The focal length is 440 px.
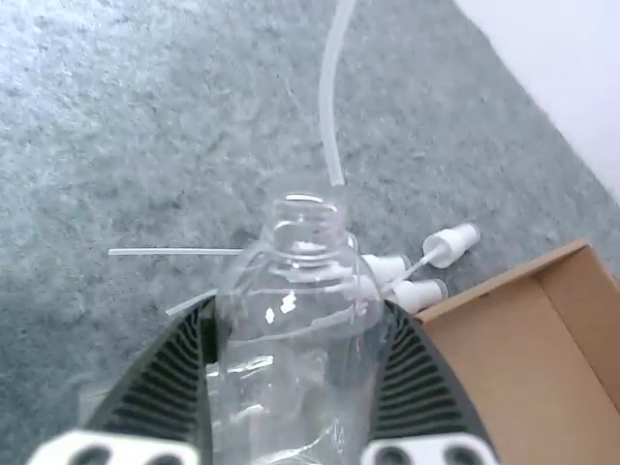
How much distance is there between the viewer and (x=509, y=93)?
0.439 m

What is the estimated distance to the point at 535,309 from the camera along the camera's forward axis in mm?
315

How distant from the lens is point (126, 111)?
0.907 feet

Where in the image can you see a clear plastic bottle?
(290, 282)

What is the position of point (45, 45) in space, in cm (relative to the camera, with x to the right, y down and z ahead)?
(-17.3, -11.8, 27.5)

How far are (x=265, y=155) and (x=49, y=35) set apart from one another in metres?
0.156

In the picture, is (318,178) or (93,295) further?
(318,178)

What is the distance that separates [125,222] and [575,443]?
0.309 meters

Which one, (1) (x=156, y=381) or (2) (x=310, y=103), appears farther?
(2) (x=310, y=103)

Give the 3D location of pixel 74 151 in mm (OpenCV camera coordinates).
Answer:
(-140, -47, 251)

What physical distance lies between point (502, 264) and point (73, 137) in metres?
0.302

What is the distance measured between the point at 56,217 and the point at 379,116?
242 millimetres

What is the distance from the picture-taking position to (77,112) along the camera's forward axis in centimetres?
26.4

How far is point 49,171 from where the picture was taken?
0.241 metres

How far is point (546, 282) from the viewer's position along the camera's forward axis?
319 mm

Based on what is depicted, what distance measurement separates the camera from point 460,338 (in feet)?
0.939

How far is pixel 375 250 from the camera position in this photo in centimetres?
30.0

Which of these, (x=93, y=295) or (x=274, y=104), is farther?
(x=274, y=104)
